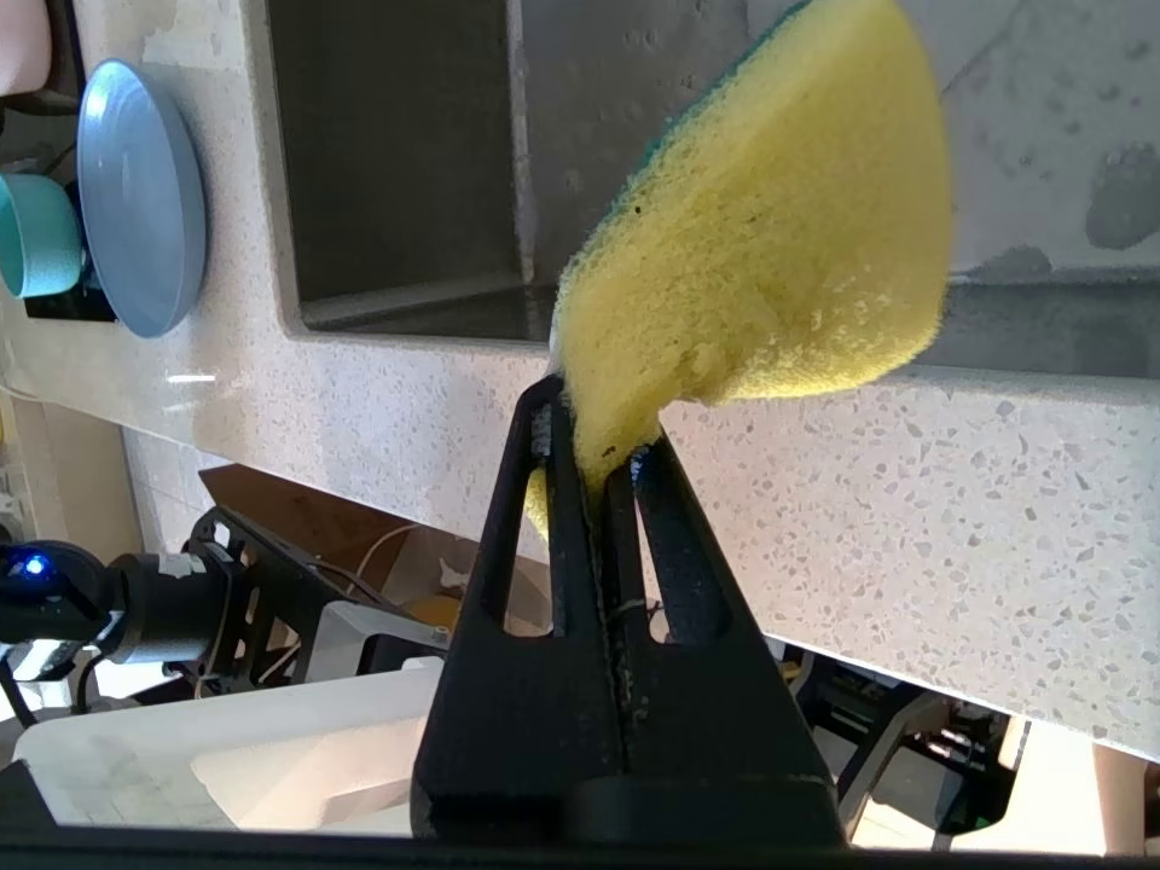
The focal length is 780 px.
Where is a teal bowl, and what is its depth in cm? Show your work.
Location: (30, 215)
Edges: (24, 174), (45, 295)
Size in the image = √((45 − 24)² + (295 − 174)²) = 123 px
True size ≈ 10.8 cm
Distance from the camera = focal length × true size ÷ size in the image = 780 × 10.8 ÷ 123 = 68.5 cm
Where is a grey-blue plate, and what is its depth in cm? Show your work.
Location: (138, 170)
Edges: (121, 61), (162, 333)
Size in the image = √((162 − 121)² + (333 − 61)²) = 275 px
True size ≈ 19.2 cm
Distance from the camera = focal length × true size ÷ size in the image = 780 × 19.2 ÷ 275 = 54.5 cm
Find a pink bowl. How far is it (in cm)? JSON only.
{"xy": [15, 56], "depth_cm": 66.3}
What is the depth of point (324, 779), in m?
0.37
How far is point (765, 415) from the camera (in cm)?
27.2
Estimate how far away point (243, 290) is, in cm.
53.4
